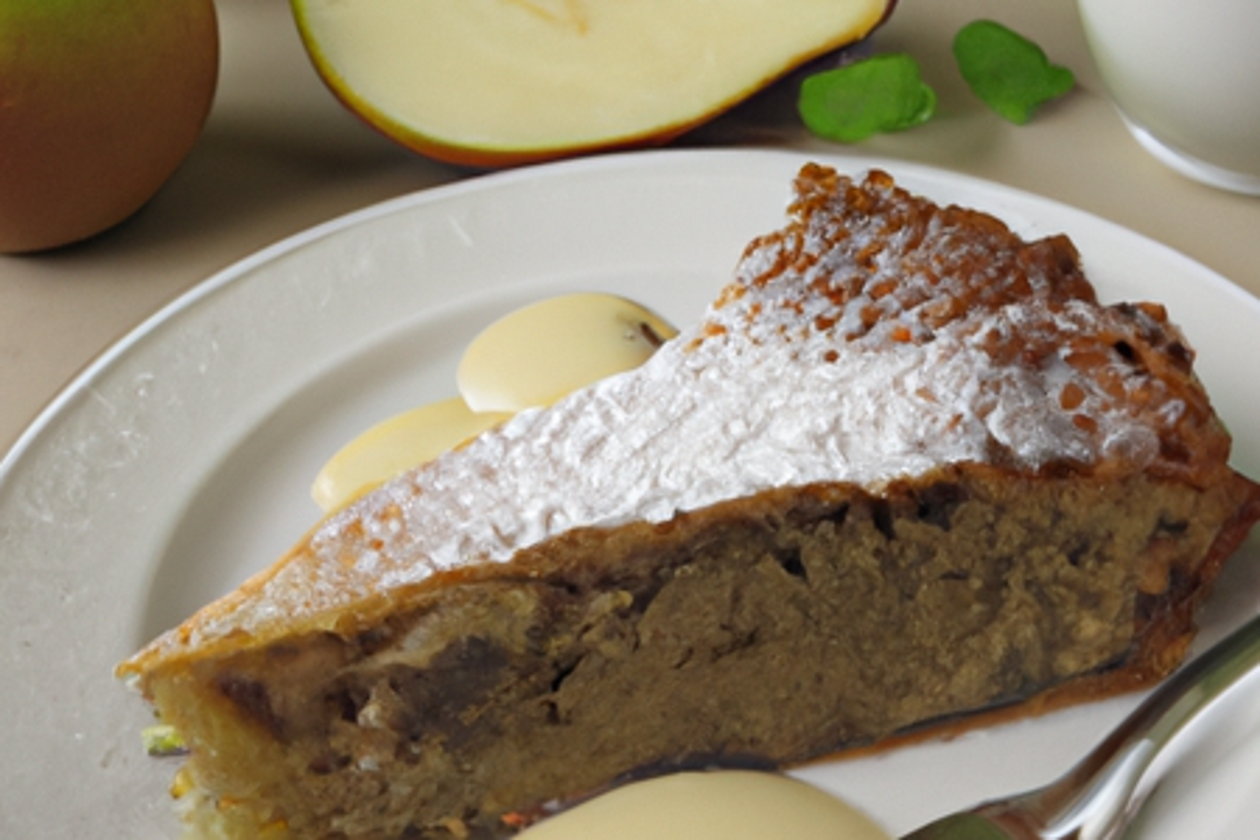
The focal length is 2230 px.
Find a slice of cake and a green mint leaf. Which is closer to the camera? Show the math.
Slice of cake: at (726, 553), depth ≈ 25.4 cm
Green mint leaf: at (866, 99), depth ≈ 35.5 cm
Depths: 25.4 < 35.5
Closer: slice of cake
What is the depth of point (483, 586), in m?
0.25
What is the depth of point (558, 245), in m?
0.32
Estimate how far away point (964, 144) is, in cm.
36.4
